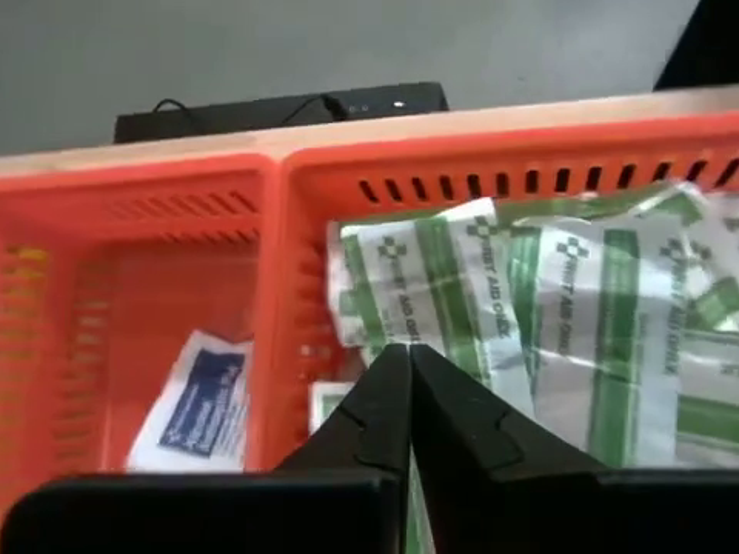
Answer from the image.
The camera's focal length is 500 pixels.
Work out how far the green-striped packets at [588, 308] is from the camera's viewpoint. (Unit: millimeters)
101 millimetres
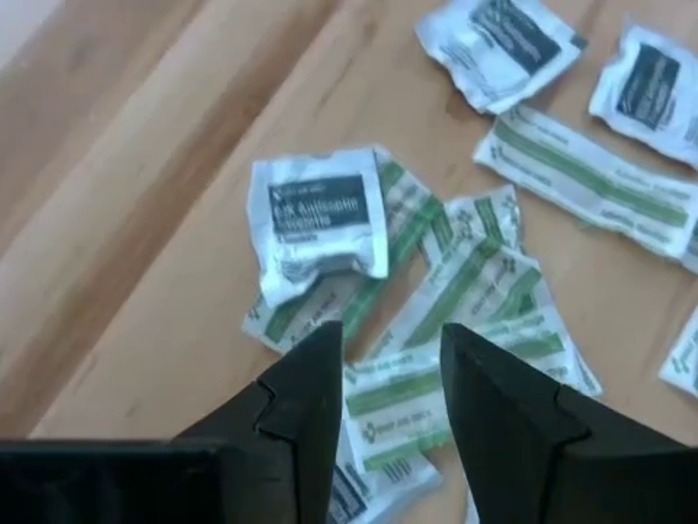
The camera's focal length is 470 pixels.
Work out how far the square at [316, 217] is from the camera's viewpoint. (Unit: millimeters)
173 millimetres
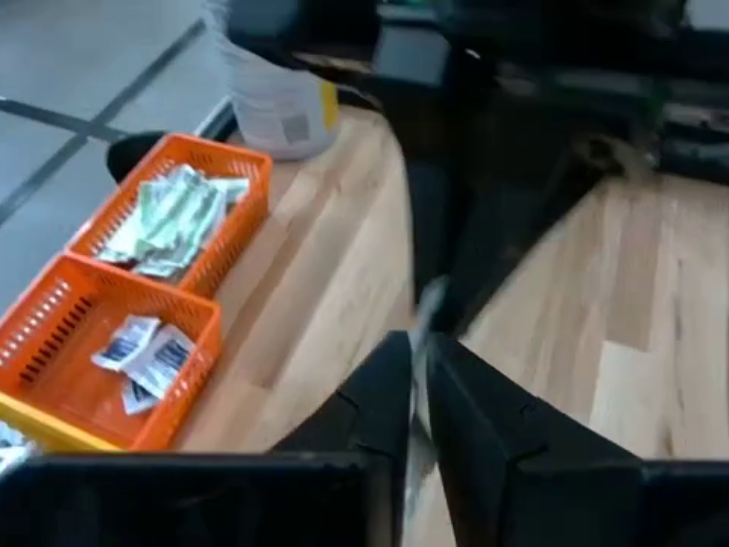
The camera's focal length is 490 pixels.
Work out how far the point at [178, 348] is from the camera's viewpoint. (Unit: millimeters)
386 millimetres
